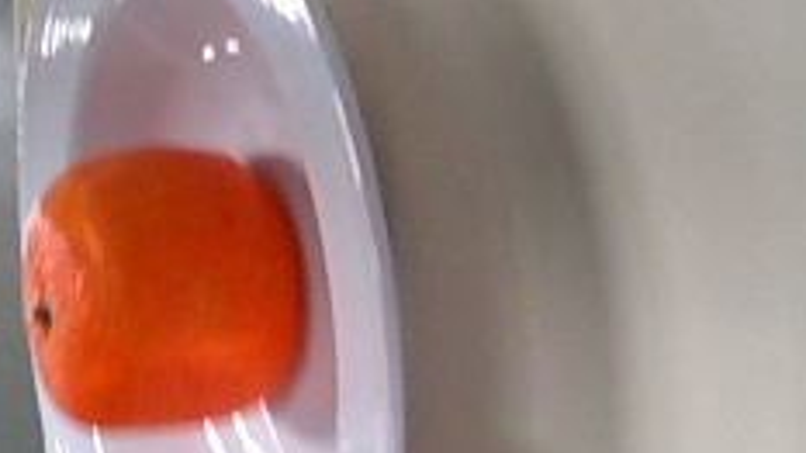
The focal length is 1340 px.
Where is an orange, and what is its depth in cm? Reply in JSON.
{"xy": [160, 299], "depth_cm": 29.1}
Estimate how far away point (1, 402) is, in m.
0.595
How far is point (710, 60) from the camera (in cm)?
20.1
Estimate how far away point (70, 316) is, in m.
0.291
